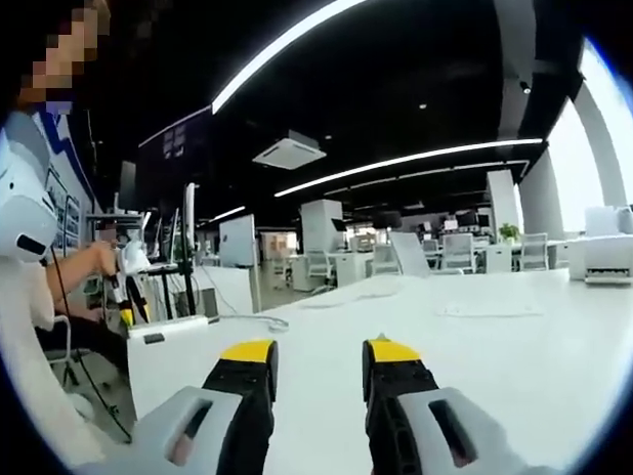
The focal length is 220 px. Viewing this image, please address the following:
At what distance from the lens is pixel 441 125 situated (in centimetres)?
272.2

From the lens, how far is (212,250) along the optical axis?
16.050ft

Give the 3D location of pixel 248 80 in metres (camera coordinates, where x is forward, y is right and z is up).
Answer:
(1.652, -0.682, 1.573)

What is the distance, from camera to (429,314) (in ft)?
1.508

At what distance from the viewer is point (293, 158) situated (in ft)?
11.651

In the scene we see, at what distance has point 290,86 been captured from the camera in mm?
2082

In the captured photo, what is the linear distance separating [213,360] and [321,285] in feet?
13.354

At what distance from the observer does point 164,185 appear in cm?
87.4

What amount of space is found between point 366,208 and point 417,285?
452.3 cm

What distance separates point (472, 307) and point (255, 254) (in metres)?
2.235

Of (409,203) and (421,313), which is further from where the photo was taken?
(409,203)

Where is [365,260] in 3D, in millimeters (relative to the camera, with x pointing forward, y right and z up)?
(3962, 911, -430)

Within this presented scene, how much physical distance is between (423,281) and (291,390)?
85.2 cm

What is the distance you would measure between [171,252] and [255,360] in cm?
96.1

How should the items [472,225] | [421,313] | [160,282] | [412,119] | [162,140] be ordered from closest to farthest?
1. [421,313]
2. [162,140]
3. [160,282]
4. [412,119]
5. [472,225]

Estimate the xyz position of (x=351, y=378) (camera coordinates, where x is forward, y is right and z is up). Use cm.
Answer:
(24.8, 4.8, -19.4)

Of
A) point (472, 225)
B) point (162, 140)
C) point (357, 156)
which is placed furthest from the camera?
point (472, 225)

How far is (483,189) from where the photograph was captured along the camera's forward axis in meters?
4.090

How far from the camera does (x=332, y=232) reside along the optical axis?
16.087 ft

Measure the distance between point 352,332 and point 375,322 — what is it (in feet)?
0.236

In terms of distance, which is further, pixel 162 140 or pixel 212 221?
pixel 212 221

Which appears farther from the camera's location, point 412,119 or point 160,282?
point 412,119

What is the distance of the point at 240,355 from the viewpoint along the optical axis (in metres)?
0.087
